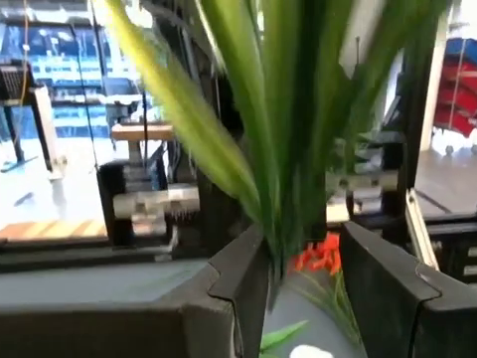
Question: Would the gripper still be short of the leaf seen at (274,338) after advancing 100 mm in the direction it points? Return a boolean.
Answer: True

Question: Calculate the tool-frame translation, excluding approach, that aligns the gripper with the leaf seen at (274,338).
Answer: 1.1 cm left; 24.2 cm down.

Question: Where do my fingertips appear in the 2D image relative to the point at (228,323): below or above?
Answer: Above.

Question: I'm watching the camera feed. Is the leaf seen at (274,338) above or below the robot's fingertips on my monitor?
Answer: Below.

